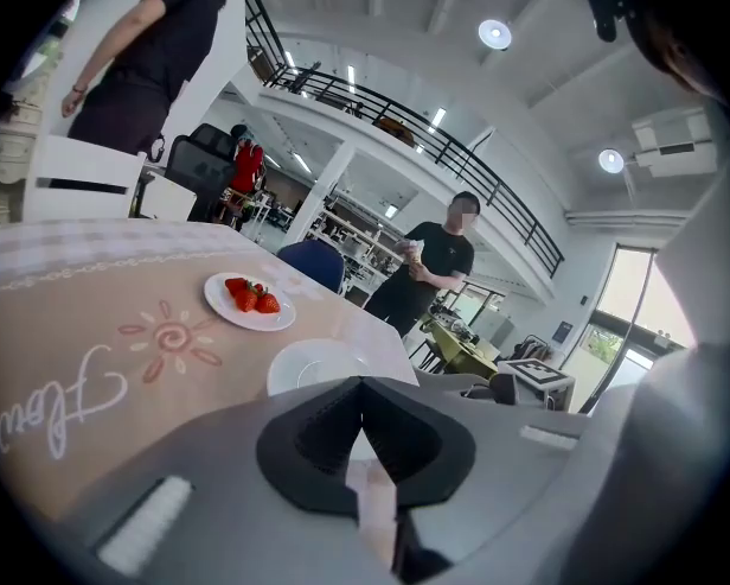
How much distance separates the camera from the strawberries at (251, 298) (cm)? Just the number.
23.0

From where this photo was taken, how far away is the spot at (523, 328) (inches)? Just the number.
132.1

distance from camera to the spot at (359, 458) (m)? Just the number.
0.140

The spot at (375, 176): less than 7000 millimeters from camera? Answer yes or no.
Yes

